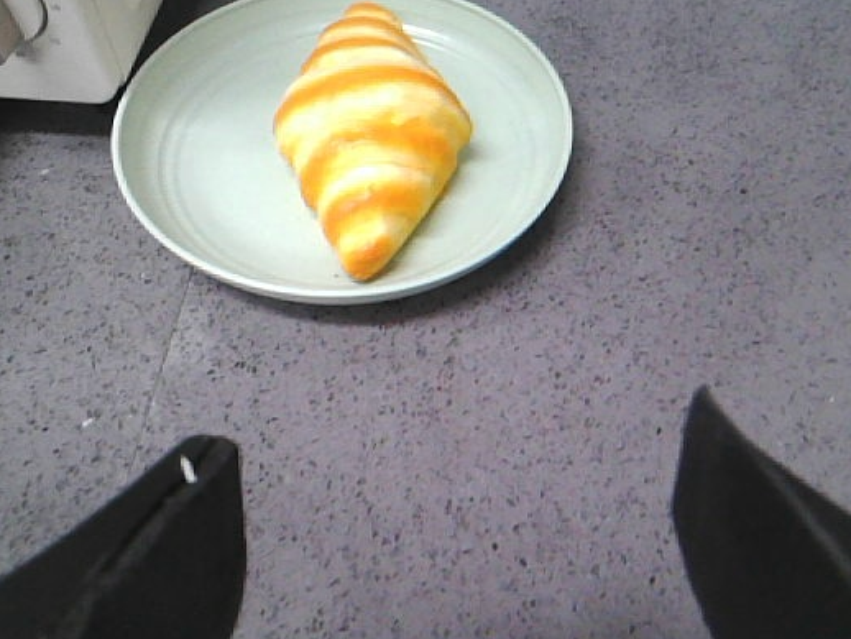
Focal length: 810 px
What lateral and vertical jog brings the TCP onto the line toward the bread? Measure in cm. Roughly is fine. Count right and down as positive.
(-3, -1)

Left/right offset of the plate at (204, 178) with respect to the end effector? Measure in cm. Roughly is fine. Positive means right.
-11

Moving forward 50 cm along where it's aimed, does the hand stay short of the bread? Write 1 for yes and 0 for no.
0

Tell me the along-axis distance from the gripper's tips to the plate. Measure in cm. Roughly is fine.
25

